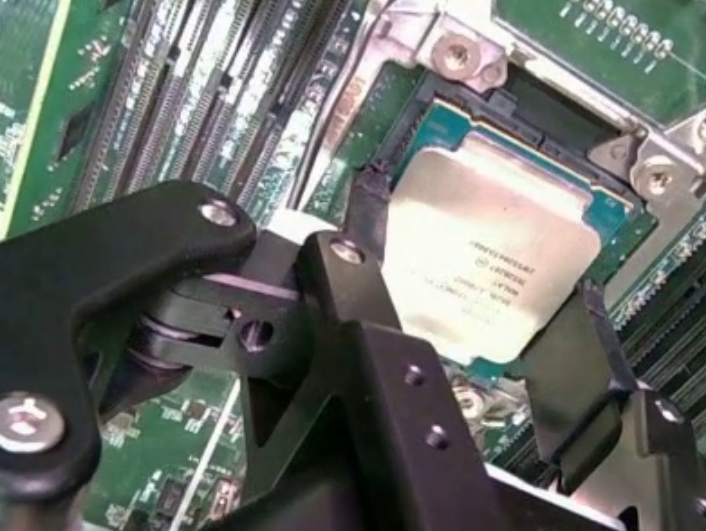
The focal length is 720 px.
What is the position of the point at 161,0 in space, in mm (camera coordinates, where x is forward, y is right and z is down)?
(132, -33, -47)

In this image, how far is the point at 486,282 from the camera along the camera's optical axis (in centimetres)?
14.6

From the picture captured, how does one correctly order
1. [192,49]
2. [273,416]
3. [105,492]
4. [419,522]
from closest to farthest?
[419,522], [273,416], [192,49], [105,492]

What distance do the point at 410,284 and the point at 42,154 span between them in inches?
2.80

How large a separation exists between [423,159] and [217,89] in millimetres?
41

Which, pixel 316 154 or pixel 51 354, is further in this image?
pixel 316 154

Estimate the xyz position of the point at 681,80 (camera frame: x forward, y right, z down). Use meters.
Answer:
(0.131, 0.062, -0.035)

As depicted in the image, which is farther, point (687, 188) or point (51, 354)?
point (687, 188)

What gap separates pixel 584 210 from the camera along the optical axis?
13.8cm

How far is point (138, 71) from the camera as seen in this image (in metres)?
0.139

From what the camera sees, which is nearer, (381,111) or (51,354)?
(51,354)

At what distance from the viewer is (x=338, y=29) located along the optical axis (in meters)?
0.133

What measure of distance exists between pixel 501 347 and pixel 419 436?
0.081 m

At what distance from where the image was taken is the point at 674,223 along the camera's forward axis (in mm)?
144

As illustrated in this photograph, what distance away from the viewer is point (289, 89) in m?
0.139

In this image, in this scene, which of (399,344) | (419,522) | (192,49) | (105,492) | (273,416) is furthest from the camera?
(105,492)

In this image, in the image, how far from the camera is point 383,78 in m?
0.136

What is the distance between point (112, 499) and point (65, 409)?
0.161 metres

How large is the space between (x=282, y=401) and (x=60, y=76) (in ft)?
0.197

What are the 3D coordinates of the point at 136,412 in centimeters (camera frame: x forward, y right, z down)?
(19.2, -5.7, 3.9)

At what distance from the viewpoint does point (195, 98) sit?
14.1 cm

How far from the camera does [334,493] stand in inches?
2.88
